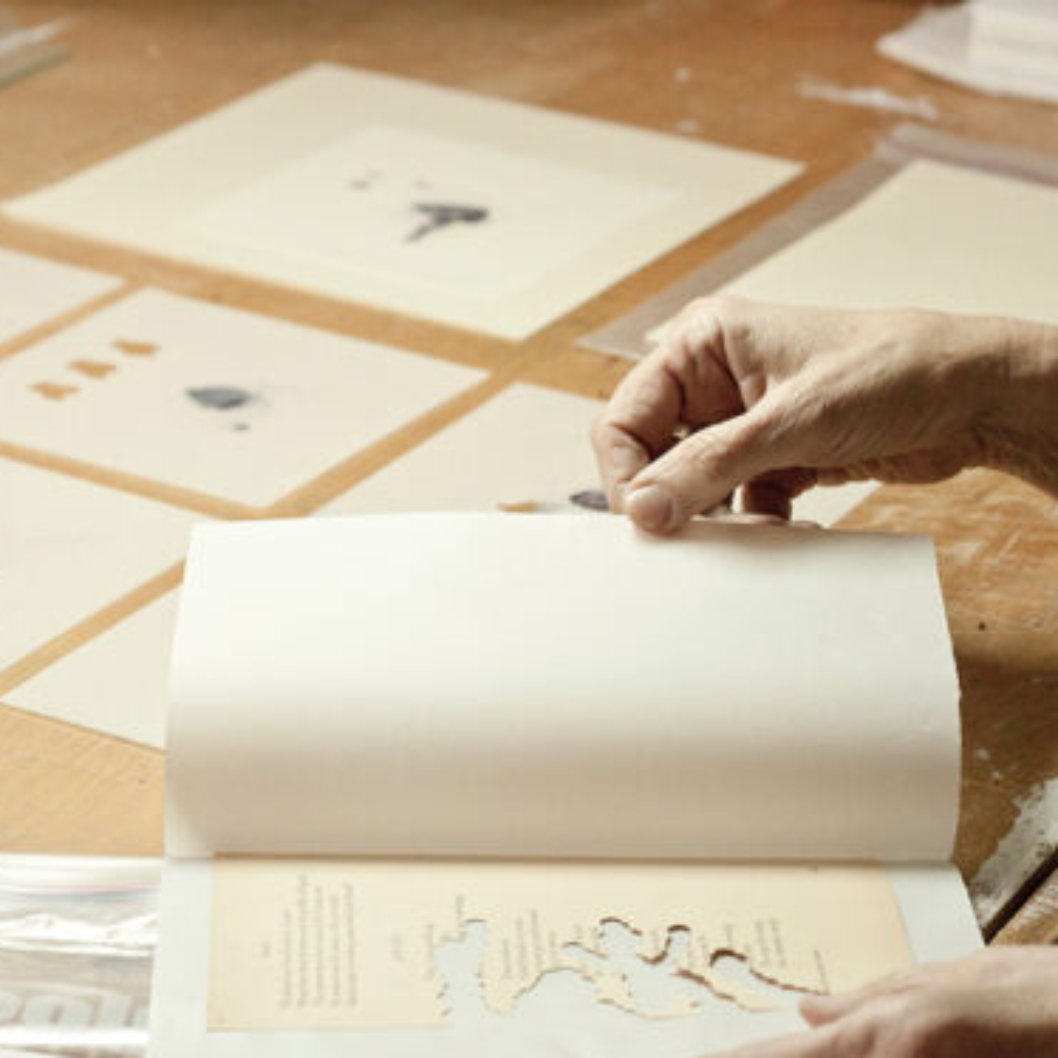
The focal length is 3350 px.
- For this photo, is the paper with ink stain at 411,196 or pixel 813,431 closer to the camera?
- pixel 813,431
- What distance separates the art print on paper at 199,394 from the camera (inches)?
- 49.6 inches
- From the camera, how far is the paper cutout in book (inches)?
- 37.4 inches
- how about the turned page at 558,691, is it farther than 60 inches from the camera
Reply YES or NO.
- NO
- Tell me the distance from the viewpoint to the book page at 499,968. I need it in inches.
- 37.0 inches
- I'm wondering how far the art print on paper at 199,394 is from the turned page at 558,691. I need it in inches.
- 13.3 inches
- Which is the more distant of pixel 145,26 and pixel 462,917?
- pixel 145,26
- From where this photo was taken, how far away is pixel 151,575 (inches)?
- 44.6 inches
